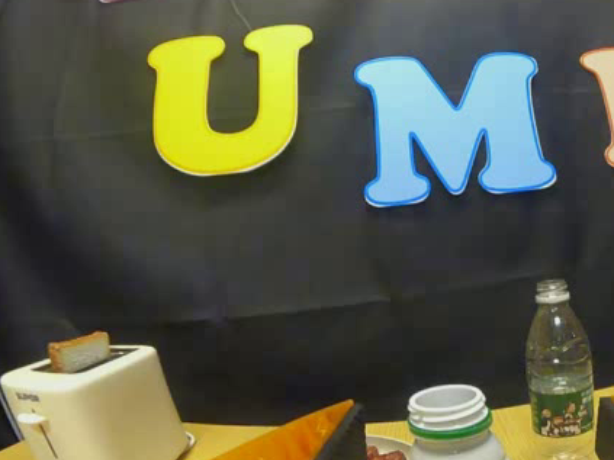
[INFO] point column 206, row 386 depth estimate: 813 mm
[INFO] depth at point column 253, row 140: 855 mm
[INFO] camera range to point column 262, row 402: 801 mm
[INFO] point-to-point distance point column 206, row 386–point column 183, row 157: 464 mm
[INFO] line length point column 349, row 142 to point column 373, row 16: 311 mm
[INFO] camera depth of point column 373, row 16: 862 mm
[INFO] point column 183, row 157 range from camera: 861 mm
